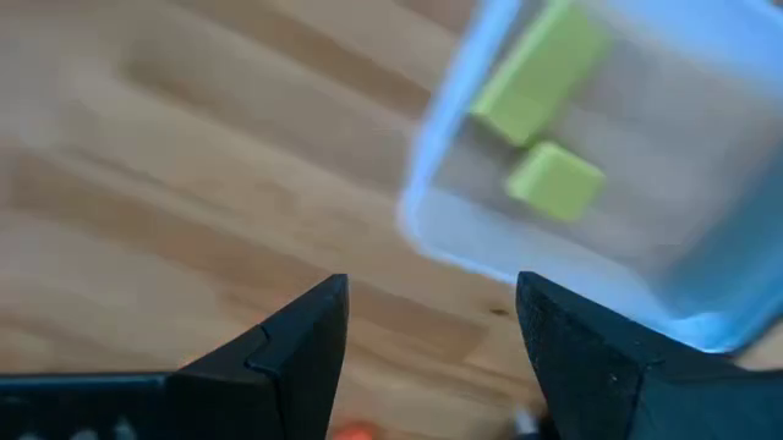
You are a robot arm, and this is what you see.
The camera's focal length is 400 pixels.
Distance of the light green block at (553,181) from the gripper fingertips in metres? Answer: about 0.114 meters
